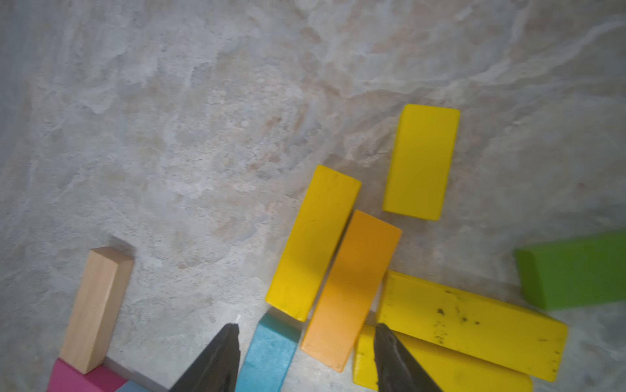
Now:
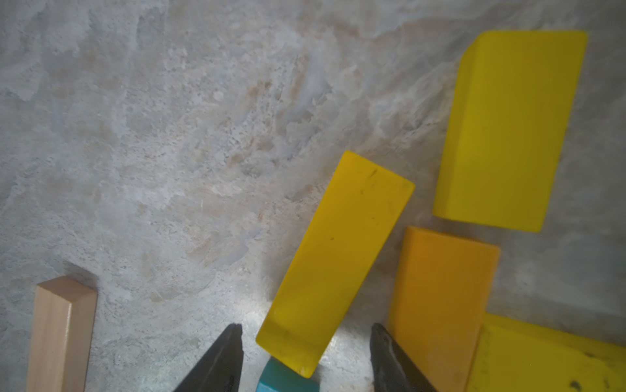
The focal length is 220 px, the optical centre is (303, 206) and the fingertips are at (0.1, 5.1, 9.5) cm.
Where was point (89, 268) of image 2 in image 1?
[129, 241]
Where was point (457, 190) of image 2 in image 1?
[392, 193]
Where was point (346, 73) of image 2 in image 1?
[330, 118]
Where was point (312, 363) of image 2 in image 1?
[305, 311]
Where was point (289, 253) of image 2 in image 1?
[285, 234]
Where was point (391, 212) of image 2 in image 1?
[347, 201]
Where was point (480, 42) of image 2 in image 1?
[405, 109]
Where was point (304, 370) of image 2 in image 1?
[300, 316]
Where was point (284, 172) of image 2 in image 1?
[286, 177]
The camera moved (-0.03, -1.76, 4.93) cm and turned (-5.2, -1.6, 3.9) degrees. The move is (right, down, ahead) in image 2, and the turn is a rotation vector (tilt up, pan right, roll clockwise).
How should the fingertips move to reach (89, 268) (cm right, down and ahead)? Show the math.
Match in image 1: (129, 241)
Lens distortion: small
Corrected for the turn = (129, 241) rotated by (5.2, 1.6, -3.9) degrees = (143, 231)
Shift in x = 143 − 89 = 54 px
Pixels from centre = 143 − 303 = -160 px
Depth = (focal length × move right − pixels from centre × move ahead) ÷ shift = (220 × (-0.03) − (-160) × 4.93) ÷ 54 = (-6.6 − (-788.8)) ÷ 54 = 782.2 ÷ 54 = 14.5 cm
Right of the camera ≈ -14.2 cm
Down from the camera ≈ 3.7 cm
Offset = (right, down, depth) − fingertips = (-14.2, 3.7, 14.5) − (0.1, 5.1, 9.5) = (-14.3, -1.4, 5.0) cm
Between the fingers? no
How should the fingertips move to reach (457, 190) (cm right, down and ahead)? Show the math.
Match in image 1: (392, 193)
Lens distortion: small
Corrected for the turn = (392, 193) rotated by (5.2, 1.6, -3.9) degrees = (398, 166)
Shift in x = 398 − 457 = -59 px
Pixels from centre = 398 − 303 = 95 px
Depth = (focal length × move right − pixels from centre × move ahead) ÷ shift = (220 × (-0.03) − 95 × 4.93) ÷ (-59) = (-6.6 − 468.35) ÷ (-59) = -474.95 ÷ (-59) = 8.0 cm
Right of the camera = (x − centre x) × depth ÷ focal length = (457 − 303) × 8.0 ÷ 220 = 5.6 cm
Down from the camera = (y − centre y) × depth ÷ focal length = (190 − 206) × 8.0 ÷ 220 = -0.6 cm
Offset = (right, down, depth) − fingertips = (5.6, -0.6, 8.0) − (0.1, 5.1, 9.5) = (5.5, -5.7, -1.5) cm
Between the fingers? no
